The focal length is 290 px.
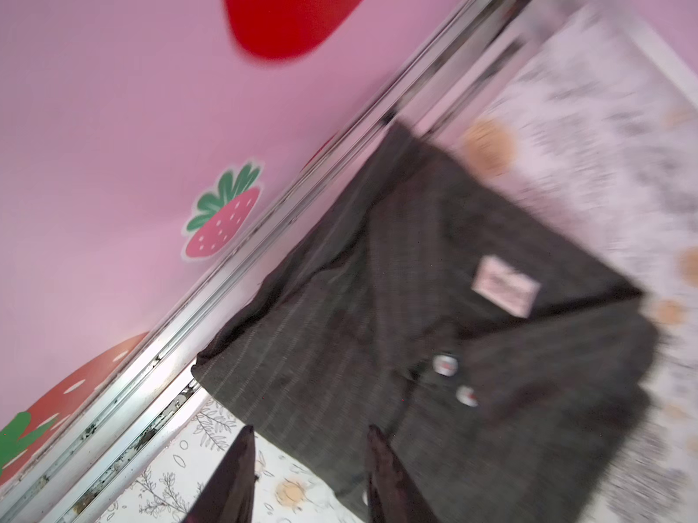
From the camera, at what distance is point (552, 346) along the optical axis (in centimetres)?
18.5

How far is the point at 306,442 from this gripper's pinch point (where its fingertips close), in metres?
0.079

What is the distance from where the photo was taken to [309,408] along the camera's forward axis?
0.159 meters

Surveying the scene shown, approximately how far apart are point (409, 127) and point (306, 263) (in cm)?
10.4

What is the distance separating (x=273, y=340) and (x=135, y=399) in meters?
0.160

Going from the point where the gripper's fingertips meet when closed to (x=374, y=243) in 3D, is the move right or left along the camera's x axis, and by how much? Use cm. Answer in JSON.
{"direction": "right", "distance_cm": 2.7}

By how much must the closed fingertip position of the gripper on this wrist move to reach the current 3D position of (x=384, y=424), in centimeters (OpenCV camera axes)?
(3.2, 3.1, 7.4)

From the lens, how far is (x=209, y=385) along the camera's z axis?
0.157 metres

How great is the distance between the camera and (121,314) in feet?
0.525

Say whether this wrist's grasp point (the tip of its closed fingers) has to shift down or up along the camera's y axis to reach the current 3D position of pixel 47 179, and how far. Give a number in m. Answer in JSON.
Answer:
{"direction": "up", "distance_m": 0.076}

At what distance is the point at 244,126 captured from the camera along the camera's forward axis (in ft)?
0.420

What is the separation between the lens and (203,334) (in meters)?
0.228

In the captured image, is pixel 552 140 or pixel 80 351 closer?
pixel 80 351

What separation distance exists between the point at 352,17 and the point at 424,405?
7.41 inches

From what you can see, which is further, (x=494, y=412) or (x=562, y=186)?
(x=562, y=186)

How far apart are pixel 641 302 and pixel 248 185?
0.236m

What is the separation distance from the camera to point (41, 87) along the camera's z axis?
5.5 cm

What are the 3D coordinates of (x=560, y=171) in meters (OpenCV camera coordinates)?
(0.153, -0.061, 0.240)

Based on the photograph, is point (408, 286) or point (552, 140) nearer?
point (408, 286)

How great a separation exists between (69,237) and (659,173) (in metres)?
0.364

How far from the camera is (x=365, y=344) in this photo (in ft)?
0.568

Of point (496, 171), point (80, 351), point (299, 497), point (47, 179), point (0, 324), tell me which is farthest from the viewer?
point (496, 171)

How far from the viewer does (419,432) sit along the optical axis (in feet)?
0.553

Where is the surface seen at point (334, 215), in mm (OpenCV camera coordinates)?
(-10, -26, 181)

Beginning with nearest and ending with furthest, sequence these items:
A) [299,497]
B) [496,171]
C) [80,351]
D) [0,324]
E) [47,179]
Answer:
[47,179], [0,324], [80,351], [299,497], [496,171]

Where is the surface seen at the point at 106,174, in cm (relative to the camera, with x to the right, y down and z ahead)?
(-7.7, -2.6, 8.4)

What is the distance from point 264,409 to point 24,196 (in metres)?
0.135
